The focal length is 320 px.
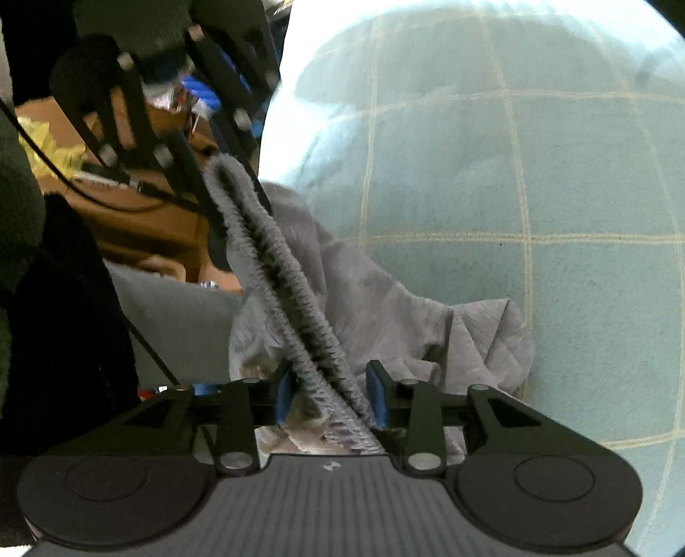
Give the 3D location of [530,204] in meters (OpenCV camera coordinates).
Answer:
(0.157, -0.074, 0.219)

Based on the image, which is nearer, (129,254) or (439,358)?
(439,358)

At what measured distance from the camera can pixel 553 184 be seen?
0.685ft

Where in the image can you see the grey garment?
(385, 317)

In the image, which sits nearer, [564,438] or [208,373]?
[564,438]

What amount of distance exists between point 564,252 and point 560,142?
0.342ft

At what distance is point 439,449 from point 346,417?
6.4cm

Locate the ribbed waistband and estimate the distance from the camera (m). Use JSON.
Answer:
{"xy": [274, 266], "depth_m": 0.129}

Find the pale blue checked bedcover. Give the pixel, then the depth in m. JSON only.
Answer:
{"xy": [557, 180], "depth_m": 0.207}

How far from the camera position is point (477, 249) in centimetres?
24.0

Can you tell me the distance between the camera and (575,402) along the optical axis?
0.18 m

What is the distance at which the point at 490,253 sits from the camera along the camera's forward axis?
0.23 m

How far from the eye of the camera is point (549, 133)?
8.34 inches

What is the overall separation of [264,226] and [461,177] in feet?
0.65

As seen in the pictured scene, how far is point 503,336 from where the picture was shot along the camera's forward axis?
0.20 metres

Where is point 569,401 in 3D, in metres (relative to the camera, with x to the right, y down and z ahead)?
(0.174, 0.080, 0.184)

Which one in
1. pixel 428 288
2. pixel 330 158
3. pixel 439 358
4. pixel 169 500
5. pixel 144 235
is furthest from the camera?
pixel 144 235

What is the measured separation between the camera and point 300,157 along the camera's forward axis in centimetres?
35.8

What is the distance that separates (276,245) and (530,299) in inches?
7.58

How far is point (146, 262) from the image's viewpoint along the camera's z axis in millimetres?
1114
